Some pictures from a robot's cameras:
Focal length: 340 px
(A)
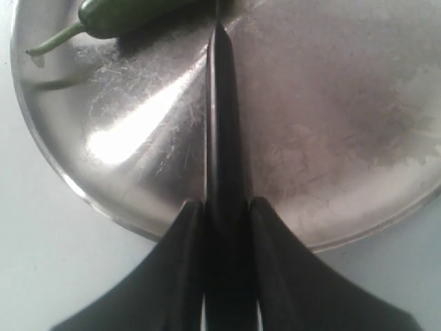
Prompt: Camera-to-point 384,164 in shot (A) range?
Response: about 157 mm

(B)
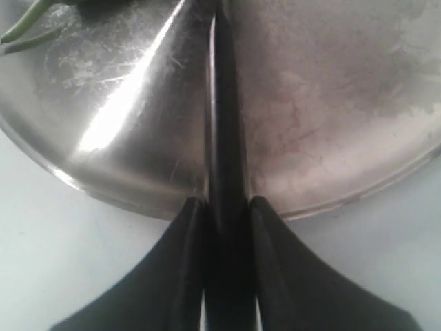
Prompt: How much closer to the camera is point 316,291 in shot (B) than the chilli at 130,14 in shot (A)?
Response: 109 mm

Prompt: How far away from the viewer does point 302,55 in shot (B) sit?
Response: about 149 mm

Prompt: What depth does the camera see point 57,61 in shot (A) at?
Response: about 187 mm

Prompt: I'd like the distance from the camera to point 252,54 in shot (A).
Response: about 178 mm

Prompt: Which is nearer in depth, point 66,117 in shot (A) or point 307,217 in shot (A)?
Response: point 307,217 in shot (A)

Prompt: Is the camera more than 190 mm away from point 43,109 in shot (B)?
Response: no

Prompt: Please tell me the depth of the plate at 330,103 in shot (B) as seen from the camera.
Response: about 146 mm

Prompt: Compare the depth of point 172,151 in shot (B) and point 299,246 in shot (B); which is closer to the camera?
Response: point 299,246 in shot (B)

